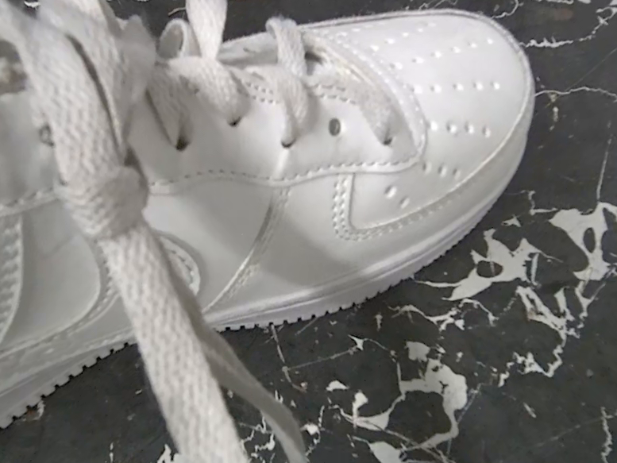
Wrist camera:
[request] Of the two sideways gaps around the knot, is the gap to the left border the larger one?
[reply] no
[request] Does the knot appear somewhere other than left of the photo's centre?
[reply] no
